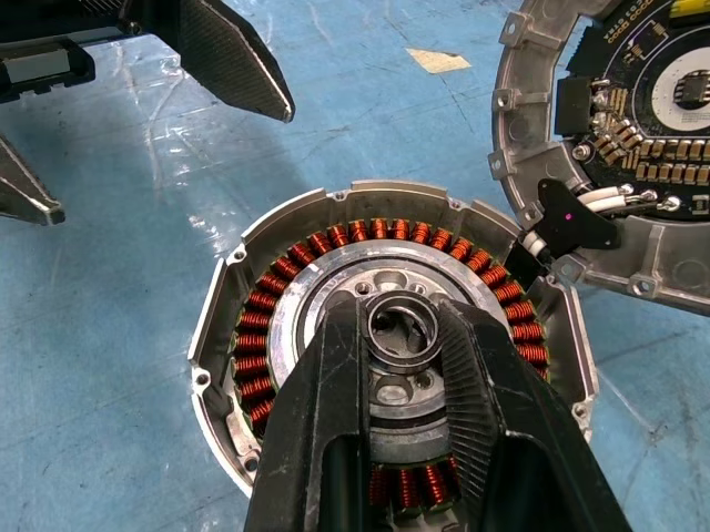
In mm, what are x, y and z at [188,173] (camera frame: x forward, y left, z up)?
(183, 67, 41)

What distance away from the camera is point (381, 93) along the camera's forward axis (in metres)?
0.21

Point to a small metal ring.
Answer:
(402, 328)

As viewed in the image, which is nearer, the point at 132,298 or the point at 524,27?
the point at 524,27

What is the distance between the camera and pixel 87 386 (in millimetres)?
130

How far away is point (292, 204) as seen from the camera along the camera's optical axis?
0.392ft

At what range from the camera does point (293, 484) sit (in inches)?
2.18

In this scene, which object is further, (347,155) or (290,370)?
(347,155)

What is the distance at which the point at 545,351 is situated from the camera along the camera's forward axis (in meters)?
0.10

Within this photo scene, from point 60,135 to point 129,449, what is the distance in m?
0.15

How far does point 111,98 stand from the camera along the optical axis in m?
0.21

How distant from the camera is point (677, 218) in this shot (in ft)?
0.29

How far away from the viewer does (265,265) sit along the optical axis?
0.12 metres

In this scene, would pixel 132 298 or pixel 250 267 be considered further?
pixel 132 298

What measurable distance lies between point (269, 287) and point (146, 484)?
6.0cm

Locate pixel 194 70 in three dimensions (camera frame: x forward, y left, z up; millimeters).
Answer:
(151, 53, 70)

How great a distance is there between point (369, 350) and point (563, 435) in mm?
41

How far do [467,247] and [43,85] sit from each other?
14.1cm
